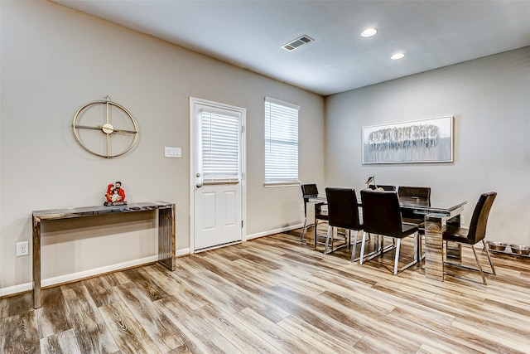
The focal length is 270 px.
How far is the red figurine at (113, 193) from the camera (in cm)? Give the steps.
Endpoints: (116, 181), (116, 204)
Actual size ~ 24.2 cm
Apparent size = 204 - 181 = 23 px
Distance = focal length * actual size / apparent size = 270 * 24.2 / 23 = 284.1 cm
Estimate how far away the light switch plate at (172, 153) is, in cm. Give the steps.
Endpoints: (164, 152), (181, 152)
Actual size ~ 22.2 cm
Apparent size = 181 - 164 = 17 px
Distance = focal length * actual size / apparent size = 270 * 22.2 / 17 = 352.6 cm
